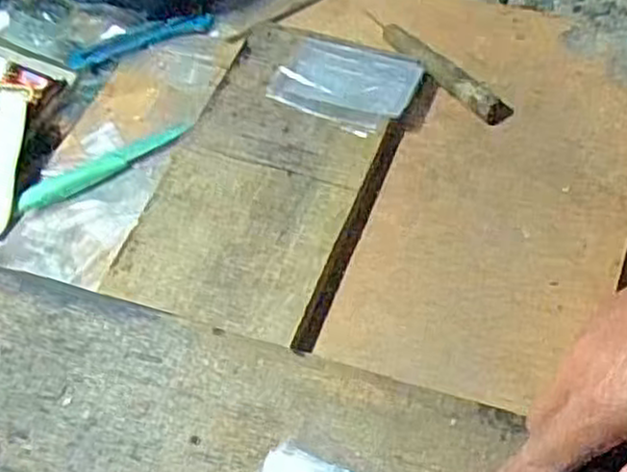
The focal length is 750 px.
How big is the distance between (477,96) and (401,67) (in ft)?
0.25

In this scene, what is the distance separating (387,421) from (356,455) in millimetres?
31

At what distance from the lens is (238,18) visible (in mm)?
767

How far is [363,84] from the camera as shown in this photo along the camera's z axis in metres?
0.67

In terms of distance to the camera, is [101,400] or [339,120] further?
[339,120]

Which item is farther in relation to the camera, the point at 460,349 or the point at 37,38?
the point at 37,38

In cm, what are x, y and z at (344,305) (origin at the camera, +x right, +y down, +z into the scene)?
(2.4, 5.4, 57.5)

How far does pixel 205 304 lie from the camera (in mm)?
579

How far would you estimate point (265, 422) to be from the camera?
0.49 metres

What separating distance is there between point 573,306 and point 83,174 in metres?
0.43

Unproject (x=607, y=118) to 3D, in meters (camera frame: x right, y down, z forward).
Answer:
(0.264, -0.106, 0.655)

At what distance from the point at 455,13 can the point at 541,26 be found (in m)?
0.09

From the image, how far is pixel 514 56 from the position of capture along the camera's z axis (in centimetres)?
70.4

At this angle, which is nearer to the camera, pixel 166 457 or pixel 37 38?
pixel 166 457

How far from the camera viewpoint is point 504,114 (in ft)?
2.17

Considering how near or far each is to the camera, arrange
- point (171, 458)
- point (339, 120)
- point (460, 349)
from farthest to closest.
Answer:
point (339, 120), point (460, 349), point (171, 458)

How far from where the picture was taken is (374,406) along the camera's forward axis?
0.50 m

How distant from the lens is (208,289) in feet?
1.92

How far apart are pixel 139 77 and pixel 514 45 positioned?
35.9 centimetres

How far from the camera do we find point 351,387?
0.51 m

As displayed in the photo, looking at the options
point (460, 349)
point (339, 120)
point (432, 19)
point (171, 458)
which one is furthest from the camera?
point (432, 19)

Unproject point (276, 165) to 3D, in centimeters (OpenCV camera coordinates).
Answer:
(-3.0, -5.9, 64.2)

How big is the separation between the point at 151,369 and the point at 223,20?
0.39m
